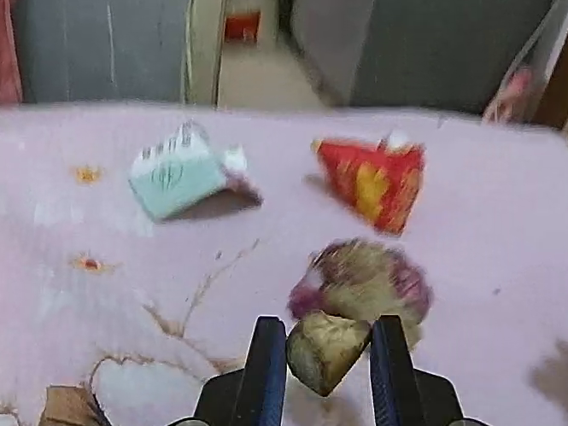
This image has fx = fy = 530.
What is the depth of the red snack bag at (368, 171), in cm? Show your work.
Actual size ≈ 3.3 cm
Edges: (368, 143), (368, 221)
Size in pixels = 221 - 143 = 78 px
Depth = focal length * actual size / size in pixels = 530 * 3.3 / 78 = 22.4 cm
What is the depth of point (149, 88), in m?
0.658
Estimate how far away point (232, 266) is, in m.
0.192
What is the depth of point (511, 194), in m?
0.255
